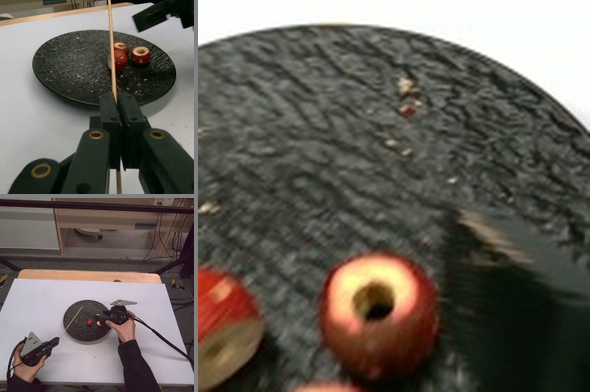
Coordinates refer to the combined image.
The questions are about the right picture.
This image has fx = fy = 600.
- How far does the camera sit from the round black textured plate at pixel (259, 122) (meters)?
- roughly 0.204 meters
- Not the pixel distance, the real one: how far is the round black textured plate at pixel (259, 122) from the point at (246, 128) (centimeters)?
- roughly 0.5 centimeters
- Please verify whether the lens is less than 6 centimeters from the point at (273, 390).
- no
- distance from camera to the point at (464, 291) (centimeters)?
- roughly 10.0 centimeters
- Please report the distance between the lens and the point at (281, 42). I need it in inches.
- roughly 8.6 inches
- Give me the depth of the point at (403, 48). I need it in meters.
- roughly 0.205 meters
